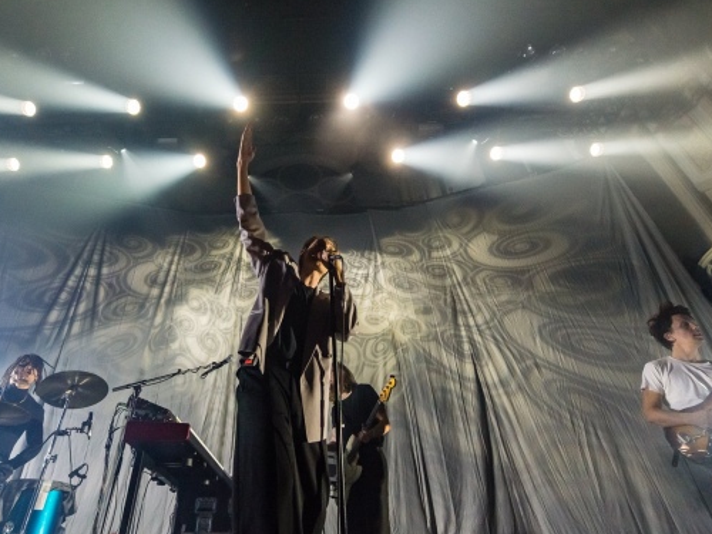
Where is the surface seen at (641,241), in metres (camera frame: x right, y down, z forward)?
(2.89, -0.26, 5.17)

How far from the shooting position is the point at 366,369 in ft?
14.6

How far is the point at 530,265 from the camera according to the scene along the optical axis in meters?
5.29

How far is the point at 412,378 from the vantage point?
14.3ft

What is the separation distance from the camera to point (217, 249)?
214 inches

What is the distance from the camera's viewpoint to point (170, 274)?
508 cm

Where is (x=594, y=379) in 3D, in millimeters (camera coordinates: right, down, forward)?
(2023, 970, 4293)

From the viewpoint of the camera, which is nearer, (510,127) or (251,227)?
(251,227)

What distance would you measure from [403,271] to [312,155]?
225cm

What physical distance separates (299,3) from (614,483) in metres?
6.35

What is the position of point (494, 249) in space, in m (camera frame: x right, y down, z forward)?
(1.53, -0.19, 5.51)

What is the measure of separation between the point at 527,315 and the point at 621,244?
1.35 m

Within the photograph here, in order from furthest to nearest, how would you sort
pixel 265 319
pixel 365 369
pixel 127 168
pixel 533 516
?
pixel 127 168
pixel 365 369
pixel 533 516
pixel 265 319

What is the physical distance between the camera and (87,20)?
5.86m

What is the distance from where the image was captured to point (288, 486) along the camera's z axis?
1707 millimetres

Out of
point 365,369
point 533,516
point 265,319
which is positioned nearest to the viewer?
point 265,319

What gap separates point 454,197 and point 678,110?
3.07 meters

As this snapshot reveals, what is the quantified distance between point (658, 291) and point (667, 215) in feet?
5.34

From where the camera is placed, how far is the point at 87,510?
10.5ft

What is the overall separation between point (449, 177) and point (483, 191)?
0.95 m

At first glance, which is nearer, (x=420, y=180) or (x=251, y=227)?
(x=251, y=227)

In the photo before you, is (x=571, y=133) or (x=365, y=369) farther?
(x=571, y=133)

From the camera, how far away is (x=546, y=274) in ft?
17.0
